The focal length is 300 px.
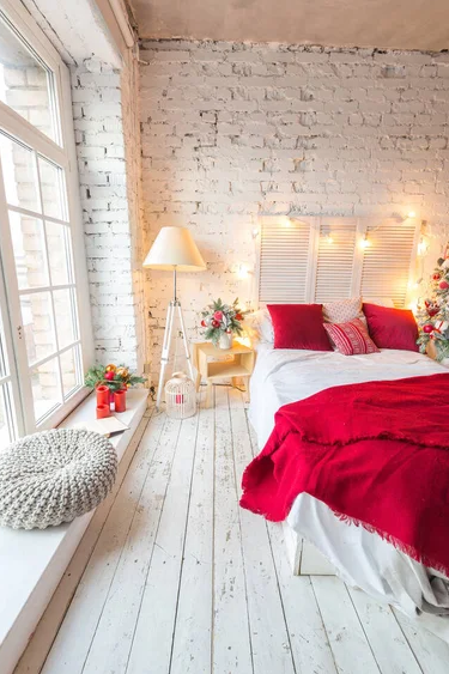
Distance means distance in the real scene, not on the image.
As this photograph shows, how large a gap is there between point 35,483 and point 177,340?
1.95 metres

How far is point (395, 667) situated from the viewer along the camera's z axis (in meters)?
0.94

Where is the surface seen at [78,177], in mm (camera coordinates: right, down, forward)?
(-1032, -1126, 2180)

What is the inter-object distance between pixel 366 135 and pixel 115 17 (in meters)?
2.08

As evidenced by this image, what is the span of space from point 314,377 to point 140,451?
1.23 m

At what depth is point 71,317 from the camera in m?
2.19

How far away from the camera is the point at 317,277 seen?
2.91 m

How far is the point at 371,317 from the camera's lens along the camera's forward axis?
265 cm

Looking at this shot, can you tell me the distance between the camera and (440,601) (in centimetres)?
102

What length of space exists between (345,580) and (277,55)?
3.51m

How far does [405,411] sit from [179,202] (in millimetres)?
2393

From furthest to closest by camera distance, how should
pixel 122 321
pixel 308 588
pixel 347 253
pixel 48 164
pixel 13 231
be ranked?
pixel 347 253 → pixel 122 321 → pixel 48 164 → pixel 13 231 → pixel 308 588

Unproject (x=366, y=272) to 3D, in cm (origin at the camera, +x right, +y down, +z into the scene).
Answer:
(137, -62, 290)

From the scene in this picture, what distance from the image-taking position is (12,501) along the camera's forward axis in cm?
111

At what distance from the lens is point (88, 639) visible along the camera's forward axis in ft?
3.27

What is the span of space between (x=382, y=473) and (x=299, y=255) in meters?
2.19

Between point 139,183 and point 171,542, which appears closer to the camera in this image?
point 171,542

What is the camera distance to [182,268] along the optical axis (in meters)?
2.71

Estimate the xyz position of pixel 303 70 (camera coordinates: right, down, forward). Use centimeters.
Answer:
(66, -222, 255)

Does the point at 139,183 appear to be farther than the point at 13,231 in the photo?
Yes

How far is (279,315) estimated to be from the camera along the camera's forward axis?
8.43 feet

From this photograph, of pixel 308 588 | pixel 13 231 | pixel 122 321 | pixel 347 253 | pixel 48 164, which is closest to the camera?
pixel 308 588

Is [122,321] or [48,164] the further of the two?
[122,321]
